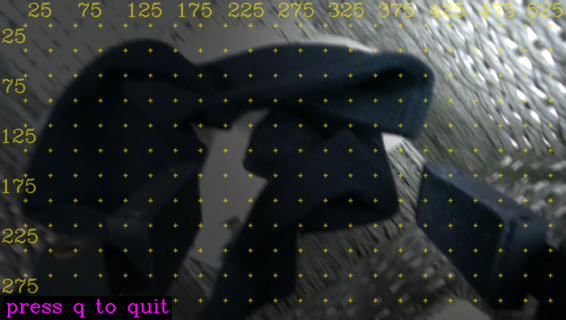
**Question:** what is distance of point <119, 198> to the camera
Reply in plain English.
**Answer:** Point <119, 198> has a depth from the camera of 16.0 centimeters.

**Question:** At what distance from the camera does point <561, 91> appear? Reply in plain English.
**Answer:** Judging by eye, point <561, 91> is 11.9 centimeters from the camera.

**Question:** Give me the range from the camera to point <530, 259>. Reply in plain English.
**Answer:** Looking through the camera, point <530, 259> is about 6.1 centimeters away.

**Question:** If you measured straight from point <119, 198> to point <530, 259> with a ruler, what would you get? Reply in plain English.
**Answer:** A straight line from point <119, 198> to point <530, 259> would be 17.3 centimeters long.

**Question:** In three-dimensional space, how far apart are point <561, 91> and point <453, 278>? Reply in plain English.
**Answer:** The segment joining point <561, 91> and point <453, 278> has a length of 8.9 centimeters.

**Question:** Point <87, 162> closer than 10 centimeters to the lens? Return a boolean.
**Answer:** false

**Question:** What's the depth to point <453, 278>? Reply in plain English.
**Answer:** Point <453, 278> appears at a camera distance of 12.1 centimeters.

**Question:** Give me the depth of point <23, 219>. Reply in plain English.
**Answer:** Point <23, 219> is at a depth of 16.9 centimeters.

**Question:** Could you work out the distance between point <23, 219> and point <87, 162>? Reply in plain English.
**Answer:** The Euclidean distance from point <23, 219> to point <87, 162> measures 6.6 centimeters.

